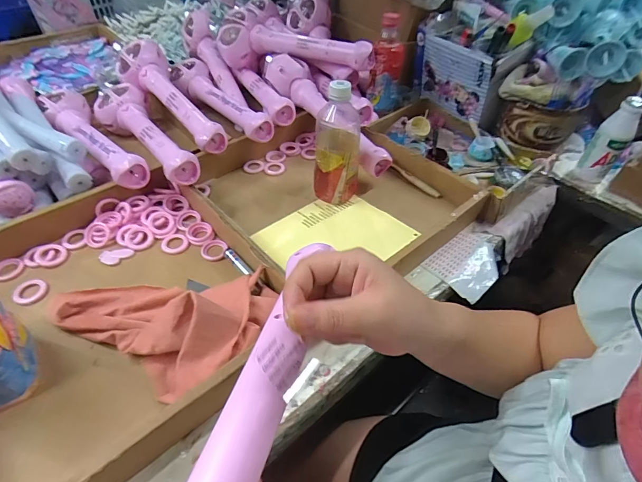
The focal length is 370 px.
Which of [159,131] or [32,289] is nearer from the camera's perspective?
[32,289]

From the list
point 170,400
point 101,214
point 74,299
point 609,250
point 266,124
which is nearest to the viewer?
point 609,250

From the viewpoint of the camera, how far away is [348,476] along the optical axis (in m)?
0.520

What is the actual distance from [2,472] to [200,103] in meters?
0.642

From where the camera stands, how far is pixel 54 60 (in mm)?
869

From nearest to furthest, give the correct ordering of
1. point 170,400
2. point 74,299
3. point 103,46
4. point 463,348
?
point 463,348 → point 170,400 → point 74,299 → point 103,46

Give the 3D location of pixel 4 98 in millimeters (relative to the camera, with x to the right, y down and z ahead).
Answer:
(-517, -233, 608)

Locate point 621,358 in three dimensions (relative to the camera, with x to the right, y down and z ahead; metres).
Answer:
(0.181, 0.071, 0.225)

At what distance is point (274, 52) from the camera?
745 millimetres

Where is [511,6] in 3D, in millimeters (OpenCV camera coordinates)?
(368, -452, 719)

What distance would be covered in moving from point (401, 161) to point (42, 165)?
1.846ft

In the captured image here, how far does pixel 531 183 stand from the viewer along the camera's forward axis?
23.69 inches

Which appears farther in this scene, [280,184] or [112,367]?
[280,184]

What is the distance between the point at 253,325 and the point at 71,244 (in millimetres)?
315

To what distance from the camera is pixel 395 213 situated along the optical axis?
1.951 feet

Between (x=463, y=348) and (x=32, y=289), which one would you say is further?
(x=32, y=289)

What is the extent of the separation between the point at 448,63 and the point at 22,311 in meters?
0.782

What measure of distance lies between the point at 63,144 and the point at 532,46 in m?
0.792

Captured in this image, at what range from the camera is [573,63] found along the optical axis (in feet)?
2.006

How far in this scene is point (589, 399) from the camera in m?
0.221

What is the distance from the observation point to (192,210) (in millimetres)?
579

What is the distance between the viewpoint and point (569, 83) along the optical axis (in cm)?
61.8

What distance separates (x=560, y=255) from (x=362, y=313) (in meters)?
0.821
